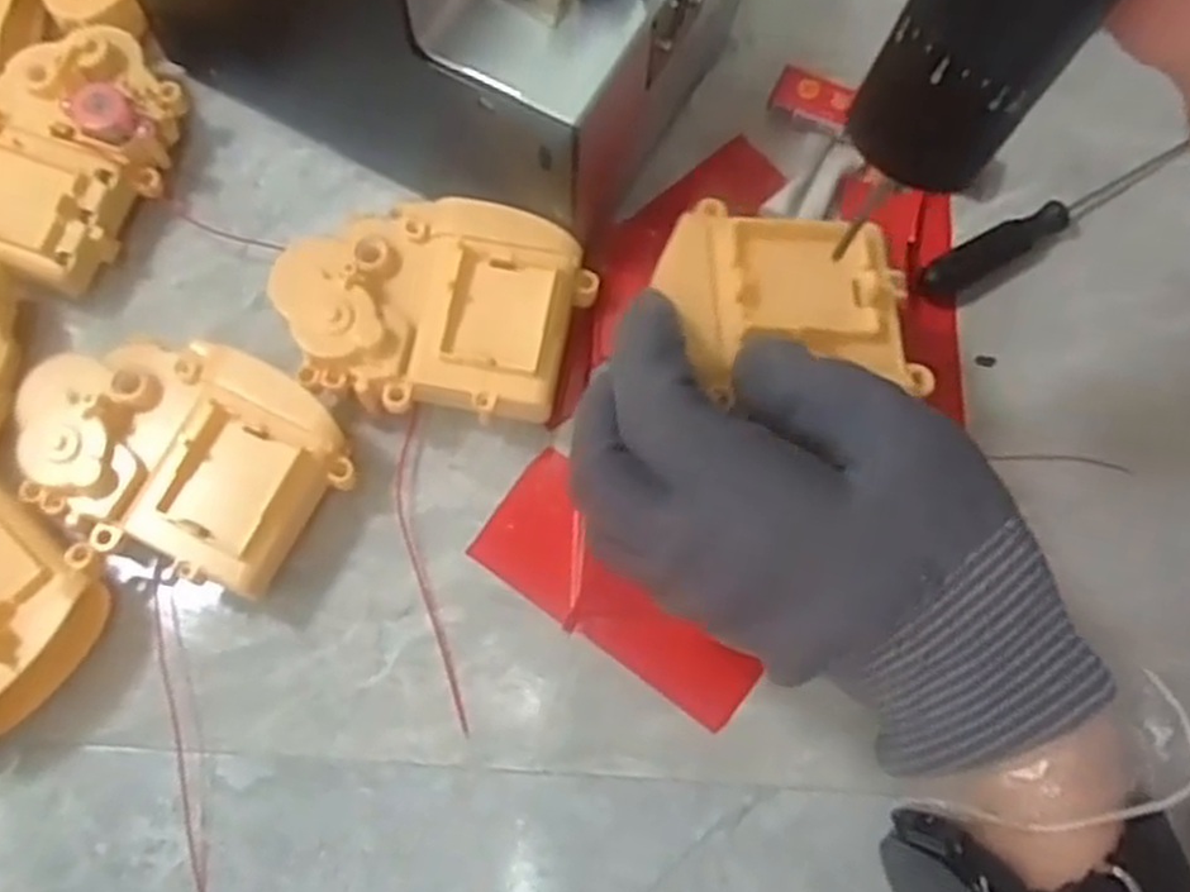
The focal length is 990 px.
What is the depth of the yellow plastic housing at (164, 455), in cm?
32.7
